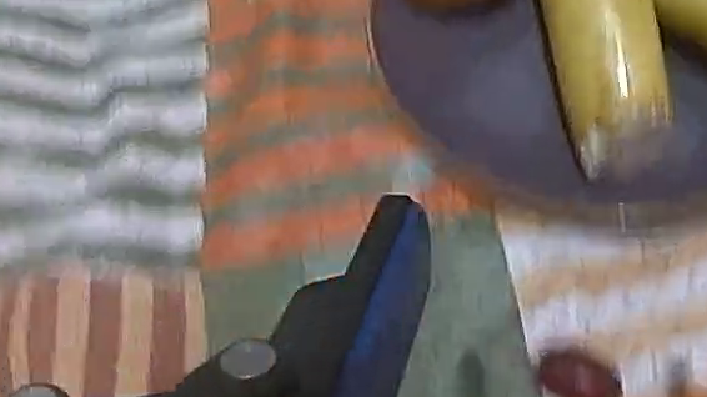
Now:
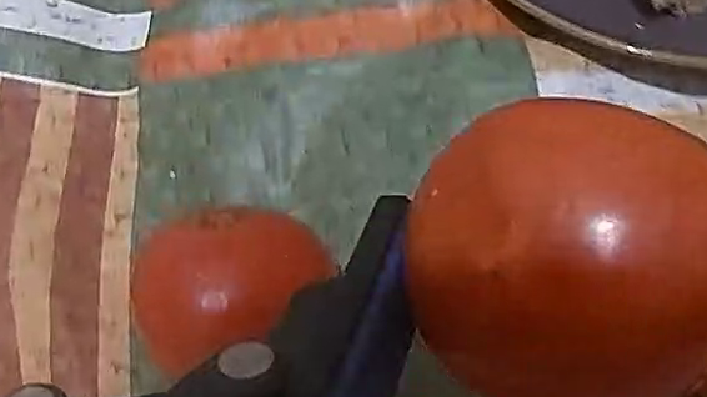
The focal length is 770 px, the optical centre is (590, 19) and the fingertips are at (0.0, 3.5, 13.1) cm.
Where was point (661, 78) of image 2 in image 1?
[609, 225]
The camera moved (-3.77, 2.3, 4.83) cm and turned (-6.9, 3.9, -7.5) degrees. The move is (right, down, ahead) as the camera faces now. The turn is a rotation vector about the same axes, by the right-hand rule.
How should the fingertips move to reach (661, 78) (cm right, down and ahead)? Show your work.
Same point in image 1: (609, 225)
Lens distortion: small
Without the rotation = (609, 225) rotated by (6.9, -3.9, 7.5) degrees = (536, 126)
Disparity in x = 536 - 661 = -125 px
Pixels from centre = 536 - 590 = -54 px
Depth = (focal length * move right - pixels from centre * move ahead) / disparity = (770 * (-3.77) - (-54) * 4.83) / (-125) = (-2902.9 - (-260.82)) / (-125) = -2642.08 / (-125) = 21.1 cm
Right of the camera = (x - centre x) * depth / focal length = (661 - 590) * 21.1 / 770 = 1.9 cm
Down from the camera = (y - centre y) * depth / focal length = (78 - 19) * 21.1 / 770 = 1.6 cm
Offset = (right, down, depth) - fingertips = (1.9, 1.6, 21.1) - (0.0, 3.5, 13.1) = (1.9, -1.9, 8.0) cm
Is that point where the fingertips would close? no
